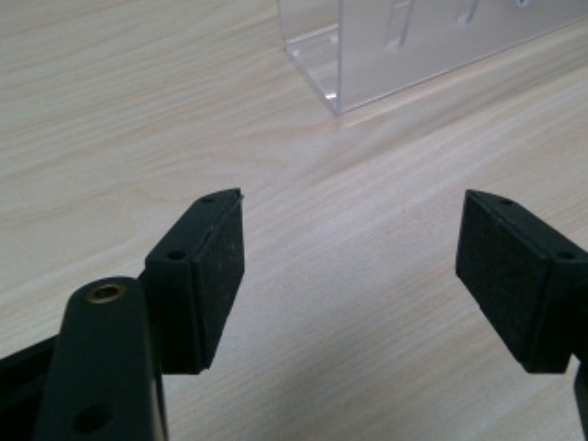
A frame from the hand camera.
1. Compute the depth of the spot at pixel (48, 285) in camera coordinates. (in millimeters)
160 millimeters
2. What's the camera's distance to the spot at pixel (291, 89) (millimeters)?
209 millimeters
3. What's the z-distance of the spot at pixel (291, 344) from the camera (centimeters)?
14 centimeters
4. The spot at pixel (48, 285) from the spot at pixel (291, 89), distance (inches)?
6 inches
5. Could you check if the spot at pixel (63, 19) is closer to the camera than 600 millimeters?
yes
